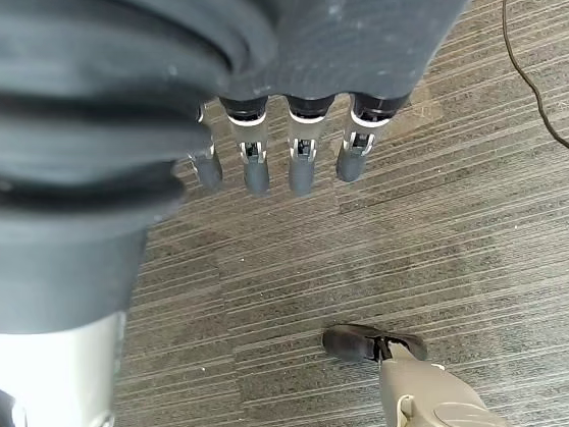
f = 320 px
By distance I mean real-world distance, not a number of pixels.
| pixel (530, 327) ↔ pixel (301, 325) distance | 0.387 m |
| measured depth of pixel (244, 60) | 0.064 m |
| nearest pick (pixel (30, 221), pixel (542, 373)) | pixel (30, 221) |
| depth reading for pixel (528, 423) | 0.517 m |
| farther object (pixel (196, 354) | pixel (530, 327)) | pixel (196, 354) |
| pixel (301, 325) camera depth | 0.618 m |
